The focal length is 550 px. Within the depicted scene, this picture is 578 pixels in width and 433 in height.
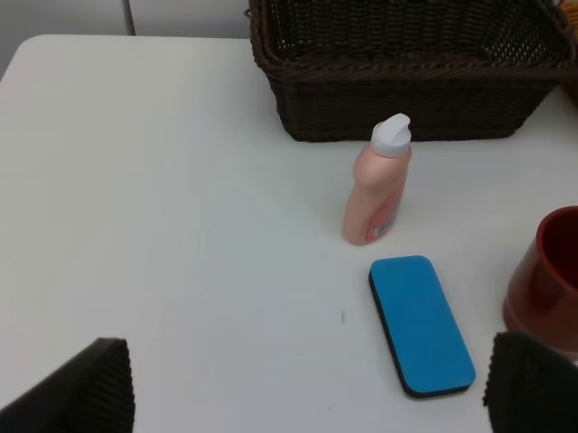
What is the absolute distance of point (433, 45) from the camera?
66.5 centimetres

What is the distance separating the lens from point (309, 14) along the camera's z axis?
0.64 m

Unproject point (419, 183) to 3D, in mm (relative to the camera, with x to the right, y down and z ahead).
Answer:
(123, -36, 537)

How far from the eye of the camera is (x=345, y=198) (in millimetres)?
517

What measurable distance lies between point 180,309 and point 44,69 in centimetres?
34.8

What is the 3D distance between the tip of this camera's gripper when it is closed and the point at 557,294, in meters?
0.29

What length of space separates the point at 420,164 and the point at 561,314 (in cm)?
22.6

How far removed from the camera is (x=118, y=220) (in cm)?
47.6

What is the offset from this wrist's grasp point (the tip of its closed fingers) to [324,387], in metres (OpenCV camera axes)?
(0.019, 0.091, 0.272)

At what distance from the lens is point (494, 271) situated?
1.560 ft

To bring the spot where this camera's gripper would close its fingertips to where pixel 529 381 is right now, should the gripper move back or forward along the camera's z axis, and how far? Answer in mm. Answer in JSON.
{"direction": "back", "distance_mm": 20}

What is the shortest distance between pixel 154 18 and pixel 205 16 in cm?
6.3

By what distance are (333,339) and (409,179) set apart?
19.6 centimetres

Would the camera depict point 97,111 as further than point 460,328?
Yes

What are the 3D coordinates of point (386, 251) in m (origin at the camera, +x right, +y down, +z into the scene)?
(0.081, 0.027, 0.478)

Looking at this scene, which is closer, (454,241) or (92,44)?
(454,241)

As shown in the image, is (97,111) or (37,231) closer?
(37,231)

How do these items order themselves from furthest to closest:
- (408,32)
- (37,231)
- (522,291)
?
1. (408,32)
2. (37,231)
3. (522,291)

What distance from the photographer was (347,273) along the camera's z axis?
1.510 feet

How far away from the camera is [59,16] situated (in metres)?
0.69

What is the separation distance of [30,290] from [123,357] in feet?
1.15

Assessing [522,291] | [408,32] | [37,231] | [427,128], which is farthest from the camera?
[408,32]

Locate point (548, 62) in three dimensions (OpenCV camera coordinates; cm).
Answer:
(24.7, -15.3, 53.7)

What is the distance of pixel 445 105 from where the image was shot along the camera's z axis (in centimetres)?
52.4

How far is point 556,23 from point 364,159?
0.28 m

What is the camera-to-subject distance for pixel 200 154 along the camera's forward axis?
0.54 meters

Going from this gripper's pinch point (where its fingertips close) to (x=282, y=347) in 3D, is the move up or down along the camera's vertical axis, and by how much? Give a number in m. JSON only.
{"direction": "down", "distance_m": 0.066}
